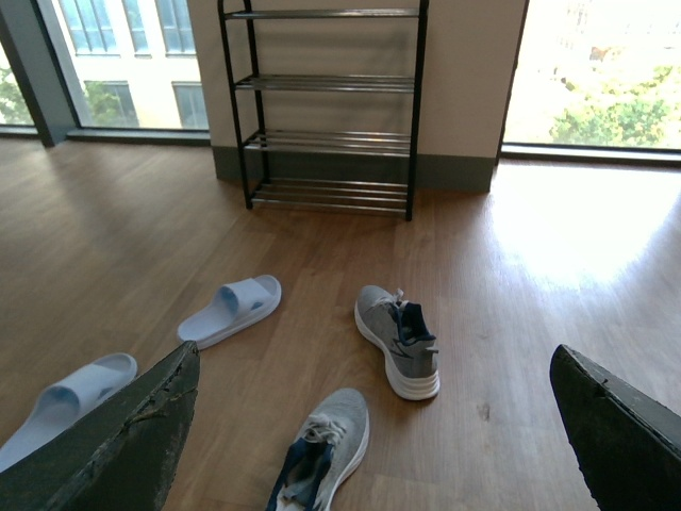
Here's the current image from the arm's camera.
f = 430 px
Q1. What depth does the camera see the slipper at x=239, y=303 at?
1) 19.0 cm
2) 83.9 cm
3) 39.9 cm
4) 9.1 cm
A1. 2

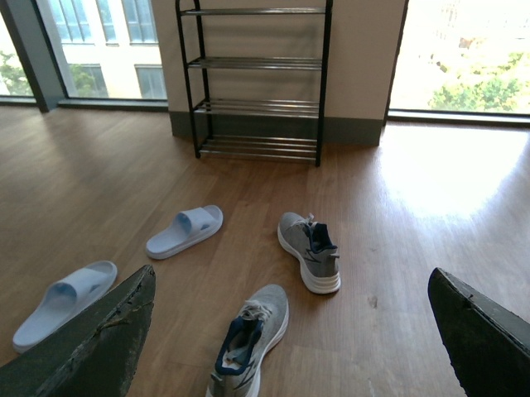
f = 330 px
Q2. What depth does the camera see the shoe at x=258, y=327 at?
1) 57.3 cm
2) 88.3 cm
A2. 1

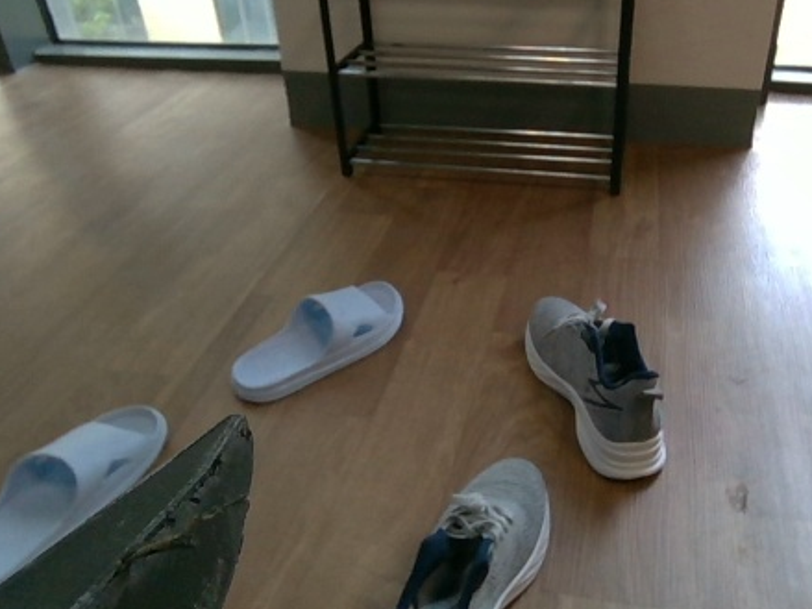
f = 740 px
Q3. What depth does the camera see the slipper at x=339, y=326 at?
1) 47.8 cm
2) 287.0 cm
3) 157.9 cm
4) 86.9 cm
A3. 4

